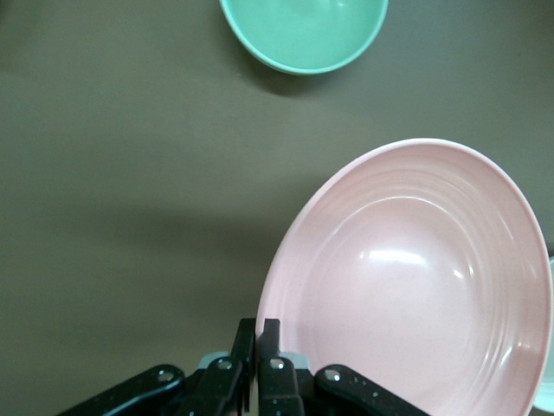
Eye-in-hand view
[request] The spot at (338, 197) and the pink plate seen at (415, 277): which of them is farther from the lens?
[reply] the pink plate seen at (415, 277)
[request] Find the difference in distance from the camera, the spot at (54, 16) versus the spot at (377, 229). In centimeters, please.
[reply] 10 cm
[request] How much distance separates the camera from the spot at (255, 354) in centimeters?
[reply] 14 cm
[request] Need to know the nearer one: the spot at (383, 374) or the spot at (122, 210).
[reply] the spot at (383, 374)
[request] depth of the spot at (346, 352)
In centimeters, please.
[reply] 18 cm
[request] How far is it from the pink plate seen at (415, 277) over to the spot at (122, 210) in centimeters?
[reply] 26 cm
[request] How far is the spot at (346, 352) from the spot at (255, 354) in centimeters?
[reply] 6 cm
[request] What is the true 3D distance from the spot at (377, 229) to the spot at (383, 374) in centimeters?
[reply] 8 cm
